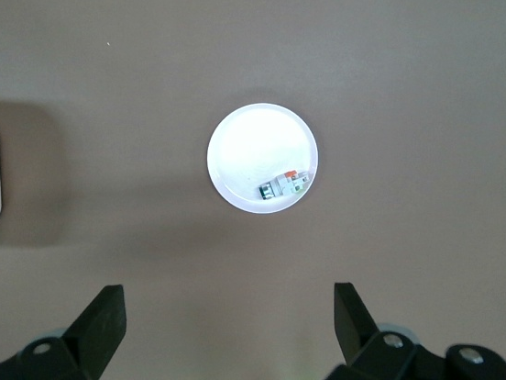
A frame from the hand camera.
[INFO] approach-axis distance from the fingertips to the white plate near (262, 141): 0.44m
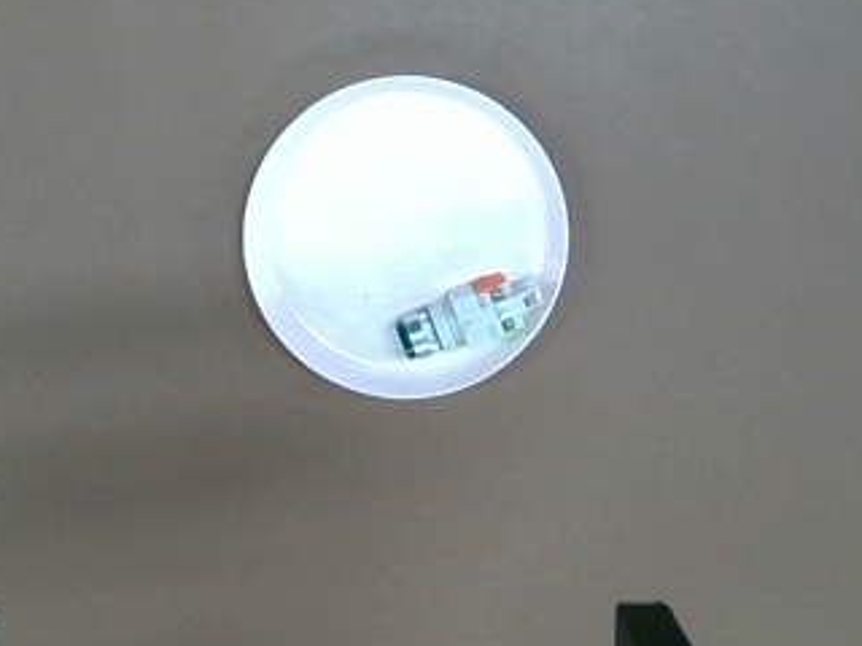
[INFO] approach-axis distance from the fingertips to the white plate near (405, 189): 0.44m
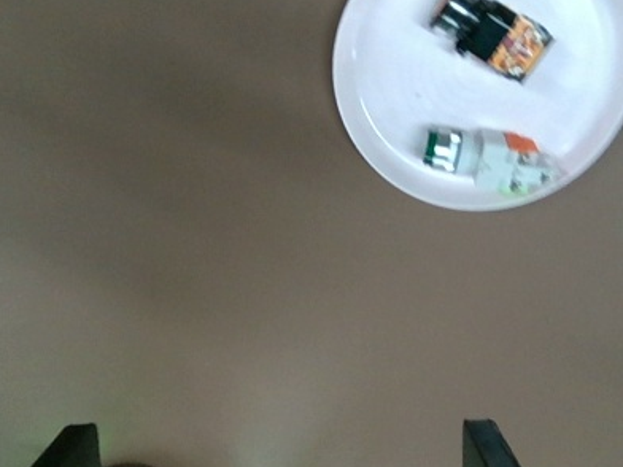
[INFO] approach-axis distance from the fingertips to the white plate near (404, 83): 0.25m
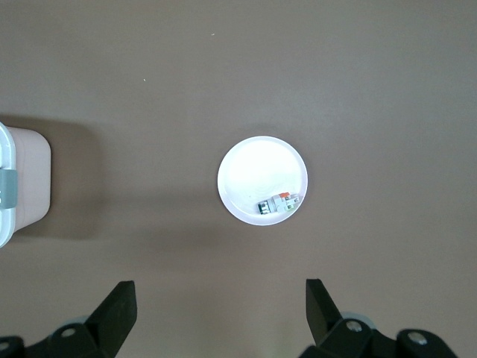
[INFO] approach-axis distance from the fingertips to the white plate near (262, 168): 0.44m
